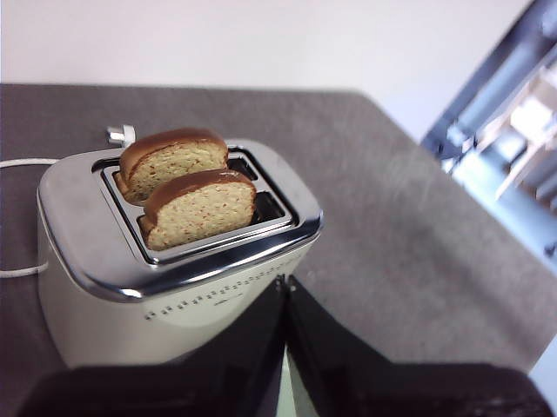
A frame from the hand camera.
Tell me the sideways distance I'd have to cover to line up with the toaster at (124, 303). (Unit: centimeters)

Left by 11.7 cm

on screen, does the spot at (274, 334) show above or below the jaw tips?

Below

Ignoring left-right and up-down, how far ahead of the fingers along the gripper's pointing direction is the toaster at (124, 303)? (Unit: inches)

5.2 in

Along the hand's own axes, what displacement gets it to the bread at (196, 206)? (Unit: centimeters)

Left by 7.4 cm, down by 4.1 cm and forward by 19.3 cm

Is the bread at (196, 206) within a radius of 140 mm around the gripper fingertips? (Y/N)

N

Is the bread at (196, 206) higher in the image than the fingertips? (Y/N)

Y

